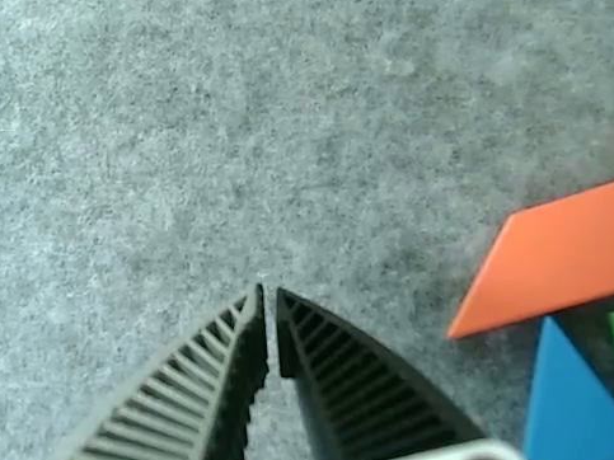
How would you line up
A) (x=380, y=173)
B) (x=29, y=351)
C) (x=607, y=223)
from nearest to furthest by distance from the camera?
(x=607, y=223) < (x=380, y=173) < (x=29, y=351)

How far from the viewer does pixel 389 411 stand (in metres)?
0.09

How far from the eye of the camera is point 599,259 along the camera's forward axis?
0.13 meters

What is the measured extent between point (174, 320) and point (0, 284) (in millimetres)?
74

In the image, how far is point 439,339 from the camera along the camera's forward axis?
15.1 cm

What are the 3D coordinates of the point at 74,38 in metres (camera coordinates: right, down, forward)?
(-0.088, -0.072, 0.218)

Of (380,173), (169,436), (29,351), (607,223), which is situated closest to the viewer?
(169,436)

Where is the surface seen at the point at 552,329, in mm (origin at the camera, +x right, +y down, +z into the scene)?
(56, 23, 129)

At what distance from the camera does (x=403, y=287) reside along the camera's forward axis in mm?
157

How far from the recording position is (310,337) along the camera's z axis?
112mm

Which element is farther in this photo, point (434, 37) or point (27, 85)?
point (27, 85)

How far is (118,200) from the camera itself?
0.19 metres

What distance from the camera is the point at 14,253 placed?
8.16 inches

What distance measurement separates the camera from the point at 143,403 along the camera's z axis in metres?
0.09

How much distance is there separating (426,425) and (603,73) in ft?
0.38

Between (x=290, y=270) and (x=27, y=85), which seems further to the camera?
(x=27, y=85)

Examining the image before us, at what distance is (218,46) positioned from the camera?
0.19 metres

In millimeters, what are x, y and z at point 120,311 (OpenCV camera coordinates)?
(-60, 26, 185)

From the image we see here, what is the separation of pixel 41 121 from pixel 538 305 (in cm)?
18.3

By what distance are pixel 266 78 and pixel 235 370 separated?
0.11 metres

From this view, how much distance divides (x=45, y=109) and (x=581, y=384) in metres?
0.20

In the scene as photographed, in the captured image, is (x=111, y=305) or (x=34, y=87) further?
(x=34, y=87)

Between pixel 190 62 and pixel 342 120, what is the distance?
2.38 inches
